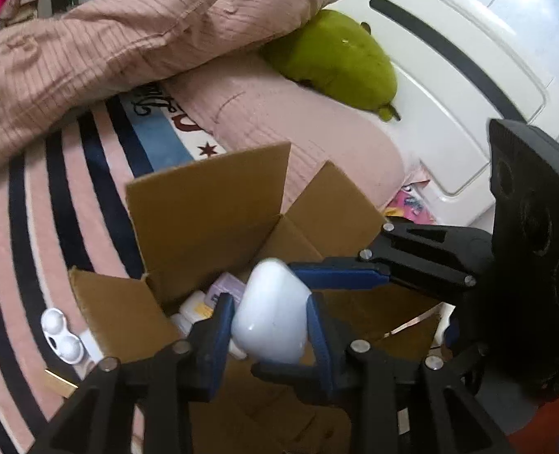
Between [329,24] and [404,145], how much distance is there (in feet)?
1.079

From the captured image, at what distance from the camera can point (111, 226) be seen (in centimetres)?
25.4

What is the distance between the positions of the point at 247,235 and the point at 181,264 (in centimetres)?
6.5

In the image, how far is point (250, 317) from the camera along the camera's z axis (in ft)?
0.300

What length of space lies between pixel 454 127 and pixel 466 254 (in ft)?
1.826

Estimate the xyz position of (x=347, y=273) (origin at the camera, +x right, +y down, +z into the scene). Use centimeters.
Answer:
(3.5, 2.3, 12.5)

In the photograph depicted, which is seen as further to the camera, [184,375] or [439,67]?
[439,67]

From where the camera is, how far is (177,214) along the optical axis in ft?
0.477

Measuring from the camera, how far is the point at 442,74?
44.8 cm

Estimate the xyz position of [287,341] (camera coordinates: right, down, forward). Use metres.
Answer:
(0.003, 0.046, 0.095)

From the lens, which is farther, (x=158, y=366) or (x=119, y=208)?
(x=119, y=208)

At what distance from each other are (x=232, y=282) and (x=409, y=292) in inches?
6.46

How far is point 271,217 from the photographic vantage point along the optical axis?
0.739 feet

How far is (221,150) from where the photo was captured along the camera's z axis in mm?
403

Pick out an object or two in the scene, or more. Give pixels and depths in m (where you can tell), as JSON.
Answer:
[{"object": "pink pillow", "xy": [293, 137]}, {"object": "striped blanket", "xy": [5, 243]}, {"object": "open cardboard box", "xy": [206, 211], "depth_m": 0.164}, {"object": "green plush toy", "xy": [338, 58], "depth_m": 0.438}, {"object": "pink duvet", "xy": [107, 46], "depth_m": 0.223}, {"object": "white earbud case", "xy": [270, 316], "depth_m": 0.094}]

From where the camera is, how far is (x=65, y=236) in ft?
0.712

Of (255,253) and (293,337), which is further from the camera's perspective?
(255,253)

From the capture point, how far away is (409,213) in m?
0.413
